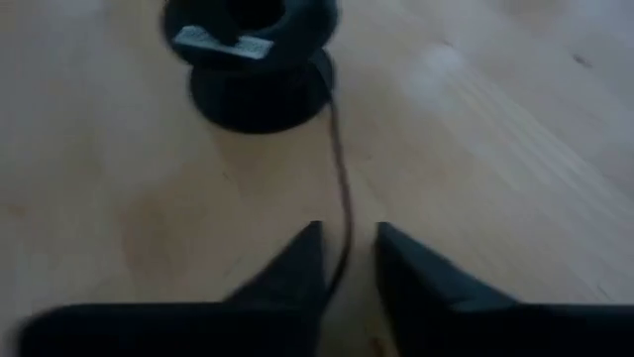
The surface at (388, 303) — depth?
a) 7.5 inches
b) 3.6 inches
b

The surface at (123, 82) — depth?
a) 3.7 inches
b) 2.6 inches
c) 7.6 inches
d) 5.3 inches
d

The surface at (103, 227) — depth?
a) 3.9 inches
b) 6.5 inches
a

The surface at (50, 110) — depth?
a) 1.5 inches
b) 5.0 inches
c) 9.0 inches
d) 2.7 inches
b

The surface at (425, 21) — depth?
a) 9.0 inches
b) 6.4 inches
b

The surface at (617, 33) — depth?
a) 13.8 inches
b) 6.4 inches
b

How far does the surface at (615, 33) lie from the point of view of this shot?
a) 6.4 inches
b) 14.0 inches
a

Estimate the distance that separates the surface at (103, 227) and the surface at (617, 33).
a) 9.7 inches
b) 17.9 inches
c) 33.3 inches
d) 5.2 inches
a

